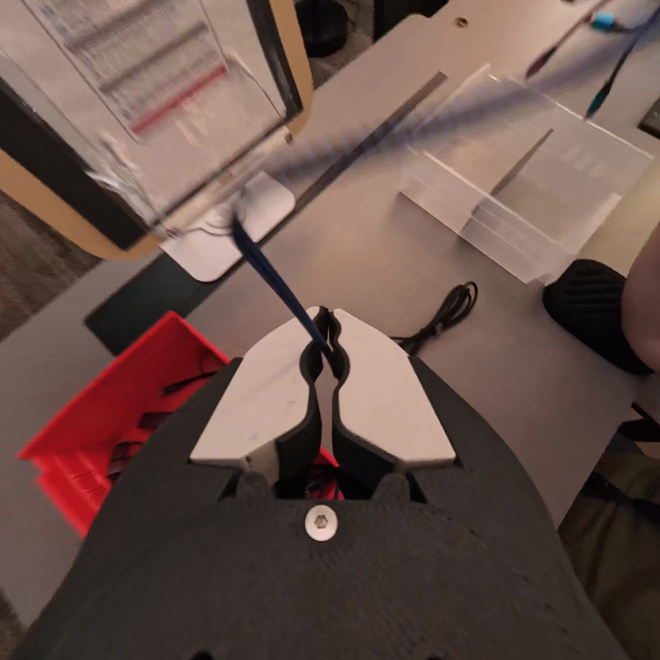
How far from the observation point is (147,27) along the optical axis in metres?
0.237

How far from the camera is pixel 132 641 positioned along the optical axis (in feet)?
0.125

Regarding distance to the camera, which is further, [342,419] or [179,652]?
[342,419]

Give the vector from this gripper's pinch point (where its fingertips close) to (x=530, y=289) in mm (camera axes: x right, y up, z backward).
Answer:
(323, 55, -302)

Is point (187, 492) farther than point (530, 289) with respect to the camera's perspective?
No

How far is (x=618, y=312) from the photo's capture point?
41.5 cm

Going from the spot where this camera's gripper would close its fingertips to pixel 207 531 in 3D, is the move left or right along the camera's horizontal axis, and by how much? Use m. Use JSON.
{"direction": "left", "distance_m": 0.021}

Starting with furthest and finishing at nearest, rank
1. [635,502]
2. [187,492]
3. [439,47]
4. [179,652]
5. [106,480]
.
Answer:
1. [439,47]
2. [635,502]
3. [106,480]
4. [187,492]
5. [179,652]

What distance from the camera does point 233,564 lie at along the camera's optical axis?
0.147 ft

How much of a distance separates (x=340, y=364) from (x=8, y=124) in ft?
1.067

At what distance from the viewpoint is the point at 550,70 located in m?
0.619

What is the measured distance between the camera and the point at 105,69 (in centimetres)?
23.2

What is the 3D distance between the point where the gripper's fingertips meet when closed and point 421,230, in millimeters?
404

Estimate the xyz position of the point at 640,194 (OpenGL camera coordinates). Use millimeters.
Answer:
(555, 242, -495)

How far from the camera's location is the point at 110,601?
4.1 cm

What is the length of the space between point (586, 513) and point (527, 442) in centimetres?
14.3

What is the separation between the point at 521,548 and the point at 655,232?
0.486 metres

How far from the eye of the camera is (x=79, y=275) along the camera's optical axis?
125.9 cm

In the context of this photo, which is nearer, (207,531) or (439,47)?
(207,531)

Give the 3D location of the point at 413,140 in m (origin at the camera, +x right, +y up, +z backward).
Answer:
(0.129, 0.292, -0.428)

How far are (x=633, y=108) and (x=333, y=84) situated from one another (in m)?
0.623

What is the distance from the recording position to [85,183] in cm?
25.9

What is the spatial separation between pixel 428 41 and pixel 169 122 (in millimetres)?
655

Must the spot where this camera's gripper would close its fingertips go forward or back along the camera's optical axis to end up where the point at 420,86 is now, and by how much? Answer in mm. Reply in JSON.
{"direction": "forward", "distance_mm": 426}

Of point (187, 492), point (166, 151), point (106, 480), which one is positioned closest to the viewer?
point (187, 492)

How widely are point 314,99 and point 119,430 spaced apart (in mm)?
683

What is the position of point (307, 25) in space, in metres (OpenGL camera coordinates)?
(-0.129, 1.721, -1.564)
